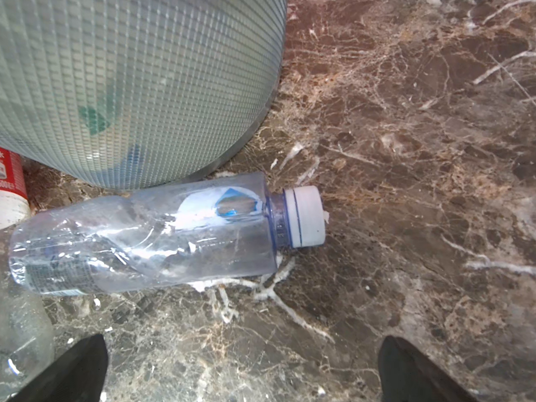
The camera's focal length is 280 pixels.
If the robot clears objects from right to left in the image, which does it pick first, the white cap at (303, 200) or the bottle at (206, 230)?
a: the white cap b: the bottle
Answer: a
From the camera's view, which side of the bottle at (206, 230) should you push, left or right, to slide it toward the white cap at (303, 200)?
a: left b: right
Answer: a
